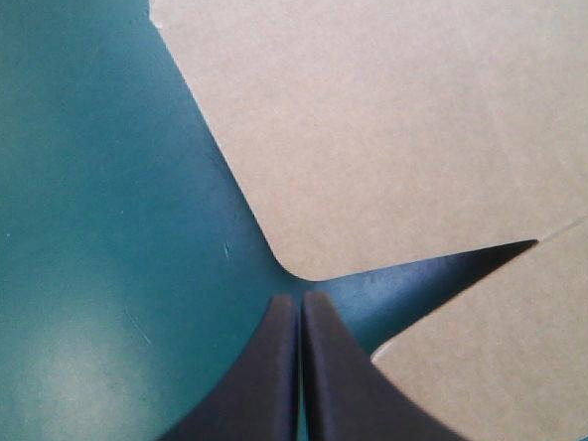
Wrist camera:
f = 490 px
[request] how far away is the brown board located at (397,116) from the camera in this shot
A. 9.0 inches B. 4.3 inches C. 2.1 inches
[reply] A
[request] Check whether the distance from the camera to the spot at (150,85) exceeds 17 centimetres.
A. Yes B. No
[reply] A
